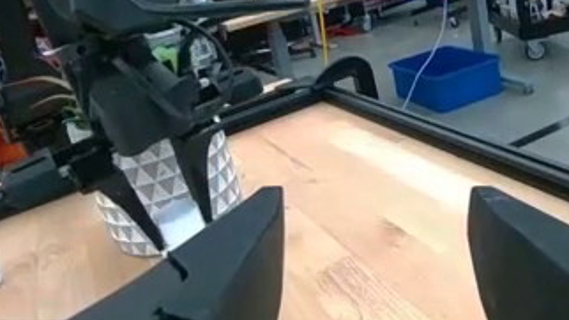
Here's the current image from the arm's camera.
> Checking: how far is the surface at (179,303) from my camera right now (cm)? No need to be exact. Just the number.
6
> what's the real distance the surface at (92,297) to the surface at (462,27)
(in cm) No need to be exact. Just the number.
343
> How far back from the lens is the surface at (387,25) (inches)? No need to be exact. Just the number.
167
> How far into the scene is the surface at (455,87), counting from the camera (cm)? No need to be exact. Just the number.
272
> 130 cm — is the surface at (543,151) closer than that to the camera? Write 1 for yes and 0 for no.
0
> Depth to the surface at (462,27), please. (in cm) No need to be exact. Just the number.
351
